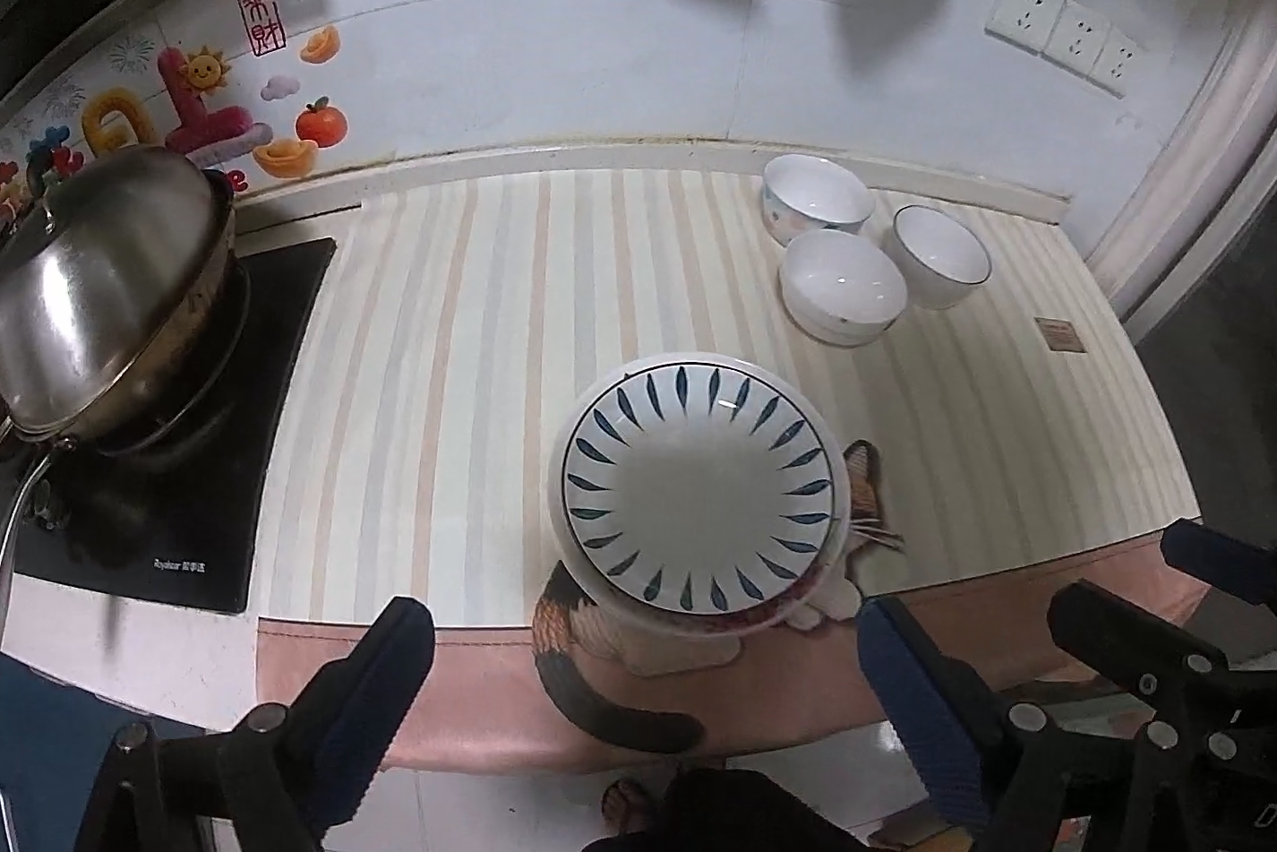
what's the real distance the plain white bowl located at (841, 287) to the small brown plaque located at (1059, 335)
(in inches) approx. 12.4 inches
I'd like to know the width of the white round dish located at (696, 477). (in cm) approx. 19.5 centimetres
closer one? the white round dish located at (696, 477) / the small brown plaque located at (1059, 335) the white round dish
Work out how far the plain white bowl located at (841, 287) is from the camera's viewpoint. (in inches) approx. 17.6 inches
